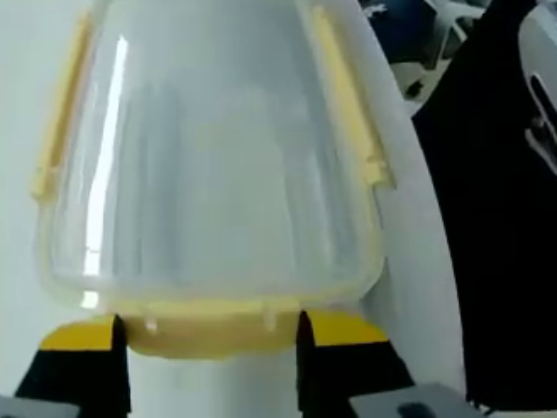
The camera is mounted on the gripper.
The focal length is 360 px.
If I'm looking through this camera, how far away is the point at (x=217, y=61)? Answer: ~241 mm
What's the depth of the point at (x=232, y=126) in this frame? Answer: ~241 mm
Can you tell how far the point at (x=391, y=234) is from the camera? Answer: ~267 mm
For this image, determine the depth of the point at (x=354, y=92). Answer: ~160 mm
